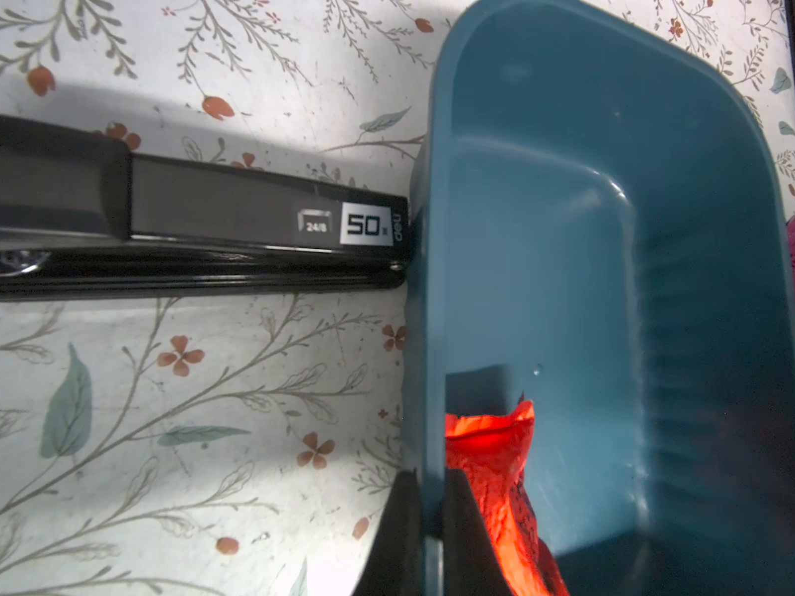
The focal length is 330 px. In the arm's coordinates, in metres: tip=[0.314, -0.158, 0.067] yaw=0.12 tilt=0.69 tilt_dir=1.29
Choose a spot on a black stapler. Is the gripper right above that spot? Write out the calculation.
Black stapler: at (182, 222)
Going straight down, the gripper lands at: (387, 441)
Error right in the image ≈ -0.068 m
Error up in the image ≈ 0.070 m
Image right, in the arm's axes = (cos(yaw), sin(yaw)) = (cos(0.12), sin(0.12)) = (0.993, 0.120)
Image up, in the arm's axes = (-sin(yaw), cos(yaw)) = (-0.120, 0.993)
Move = error right × image right + error up × image up = -0.068 × (0.993, 0.120) + 0.070 × (-0.120, 0.993) = (-0.076, 0.061) m
New position = tip + move = (0.314, -0.158) + (-0.076, 0.061) = (0.238, -0.097) m
Length of the move = √((-0.076)² + 0.061²) = 0.097 m
Lined up (within 0.02 m)? 0.097 ≥ 0.02, so no
